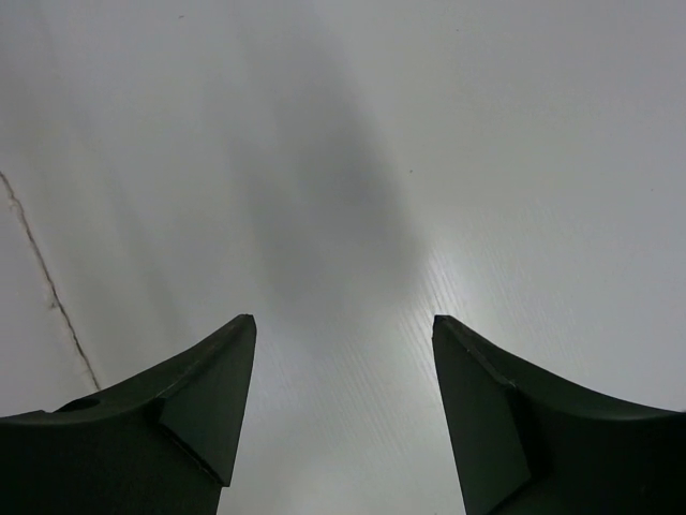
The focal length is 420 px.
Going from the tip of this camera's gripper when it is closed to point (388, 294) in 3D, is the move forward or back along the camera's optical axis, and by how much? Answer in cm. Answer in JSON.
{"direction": "forward", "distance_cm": 20.1}

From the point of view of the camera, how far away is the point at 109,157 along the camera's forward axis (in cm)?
36.4

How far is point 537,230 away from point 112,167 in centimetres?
36.3

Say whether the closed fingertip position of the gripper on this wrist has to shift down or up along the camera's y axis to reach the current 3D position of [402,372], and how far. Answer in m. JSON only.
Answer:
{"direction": "down", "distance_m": 0.070}

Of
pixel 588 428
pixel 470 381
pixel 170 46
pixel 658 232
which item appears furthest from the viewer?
pixel 170 46

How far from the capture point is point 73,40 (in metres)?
0.36

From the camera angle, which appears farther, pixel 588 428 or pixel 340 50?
pixel 340 50

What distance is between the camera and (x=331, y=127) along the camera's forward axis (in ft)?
1.14

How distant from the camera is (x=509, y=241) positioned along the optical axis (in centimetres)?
34.0

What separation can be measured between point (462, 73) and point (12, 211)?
40.5 centimetres

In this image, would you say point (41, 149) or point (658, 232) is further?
point (41, 149)

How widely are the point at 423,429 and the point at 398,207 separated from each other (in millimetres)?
187

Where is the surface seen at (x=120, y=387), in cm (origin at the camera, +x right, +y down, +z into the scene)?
(-4.7, 2.6, 8.6)

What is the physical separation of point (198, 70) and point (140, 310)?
212mm

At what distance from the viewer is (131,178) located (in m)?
0.36

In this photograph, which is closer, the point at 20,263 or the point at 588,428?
the point at 588,428

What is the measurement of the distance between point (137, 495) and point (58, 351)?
384mm

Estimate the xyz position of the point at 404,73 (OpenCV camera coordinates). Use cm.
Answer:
(4.3, -15.3, 33.9)

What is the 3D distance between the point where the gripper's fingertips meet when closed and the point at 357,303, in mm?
204

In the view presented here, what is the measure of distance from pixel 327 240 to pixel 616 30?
11.00 inches

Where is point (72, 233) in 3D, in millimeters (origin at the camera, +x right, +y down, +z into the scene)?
(-247, -26, 370)

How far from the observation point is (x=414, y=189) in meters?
0.34

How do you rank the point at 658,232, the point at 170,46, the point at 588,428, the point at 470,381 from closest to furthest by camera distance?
the point at 588,428 → the point at 470,381 → the point at 658,232 → the point at 170,46

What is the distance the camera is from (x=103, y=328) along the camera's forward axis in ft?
1.22

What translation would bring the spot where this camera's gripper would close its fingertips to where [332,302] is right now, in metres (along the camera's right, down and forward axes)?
(-0.012, 0.011, 0.205)

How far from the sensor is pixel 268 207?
13.94 inches

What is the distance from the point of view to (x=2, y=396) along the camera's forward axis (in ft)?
1.25
